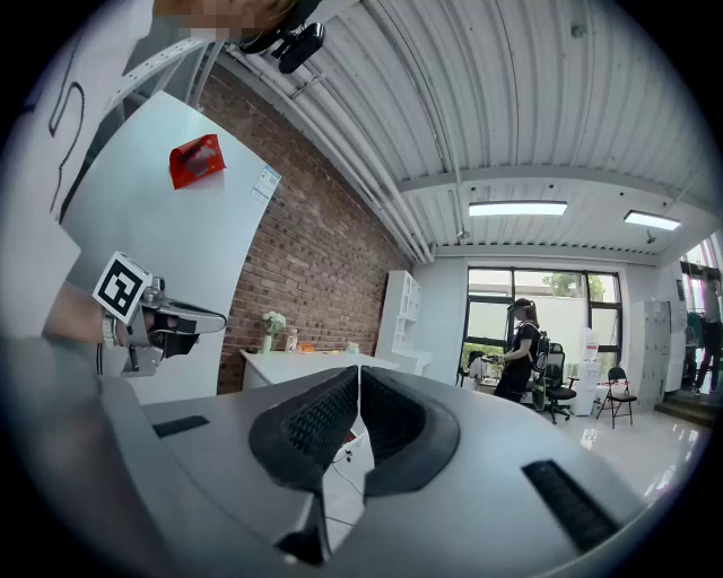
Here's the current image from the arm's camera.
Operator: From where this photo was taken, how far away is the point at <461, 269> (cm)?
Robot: Roughly 313.6 cm from the viewpoint.
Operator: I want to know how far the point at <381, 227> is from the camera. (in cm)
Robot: I'd say 243.4 cm.
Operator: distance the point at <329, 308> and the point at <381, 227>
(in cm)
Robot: approx 147.2 cm
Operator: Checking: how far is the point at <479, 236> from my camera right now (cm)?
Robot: The point at <479, 236> sits about 274.7 cm away.
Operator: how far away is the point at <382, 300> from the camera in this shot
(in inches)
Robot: The depth is 100.2 in.
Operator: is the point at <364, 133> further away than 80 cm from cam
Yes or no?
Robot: yes
